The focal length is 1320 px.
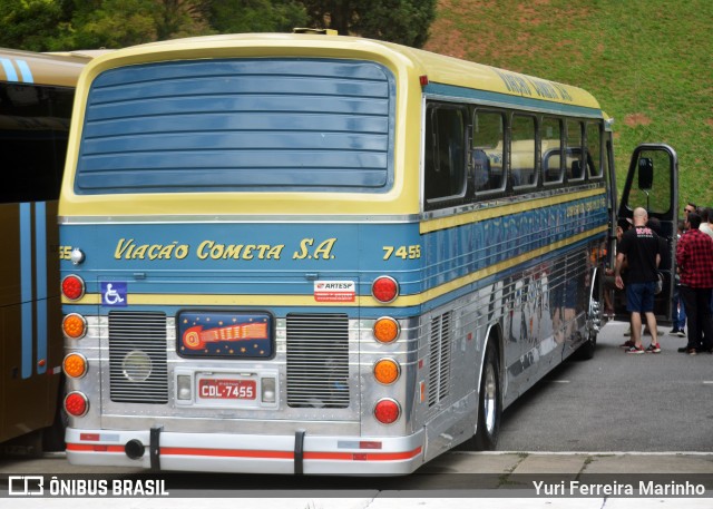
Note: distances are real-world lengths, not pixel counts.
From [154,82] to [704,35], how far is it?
56083mm

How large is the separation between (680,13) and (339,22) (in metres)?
26.1

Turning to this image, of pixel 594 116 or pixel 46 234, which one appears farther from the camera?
pixel 594 116

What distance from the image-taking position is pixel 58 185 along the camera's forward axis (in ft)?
33.6

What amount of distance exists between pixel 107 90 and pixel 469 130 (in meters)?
2.60

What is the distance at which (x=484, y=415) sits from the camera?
32.9 ft

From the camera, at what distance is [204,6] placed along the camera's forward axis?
2408cm

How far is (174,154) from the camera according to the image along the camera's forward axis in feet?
26.9

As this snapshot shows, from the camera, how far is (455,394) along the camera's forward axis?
9.00 m

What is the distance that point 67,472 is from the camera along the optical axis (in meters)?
9.24

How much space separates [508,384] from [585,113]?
5.16 meters

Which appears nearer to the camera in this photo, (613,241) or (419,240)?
(419,240)

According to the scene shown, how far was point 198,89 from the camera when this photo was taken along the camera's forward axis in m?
8.22

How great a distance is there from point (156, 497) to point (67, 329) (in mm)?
1189

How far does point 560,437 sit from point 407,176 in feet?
13.2

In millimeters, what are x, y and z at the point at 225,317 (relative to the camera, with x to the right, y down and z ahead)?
(-792, 384, 8008)

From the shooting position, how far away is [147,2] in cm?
2225

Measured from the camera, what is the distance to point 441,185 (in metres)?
8.55

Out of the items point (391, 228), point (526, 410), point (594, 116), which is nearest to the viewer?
point (391, 228)

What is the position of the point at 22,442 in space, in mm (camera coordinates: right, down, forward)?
(-2572, 1451, 10195)

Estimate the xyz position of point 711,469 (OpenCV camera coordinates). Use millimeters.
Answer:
(2379, 1441, 8867)

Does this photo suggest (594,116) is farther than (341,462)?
Yes

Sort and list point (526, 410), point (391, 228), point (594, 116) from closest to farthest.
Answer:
point (391, 228) → point (526, 410) → point (594, 116)
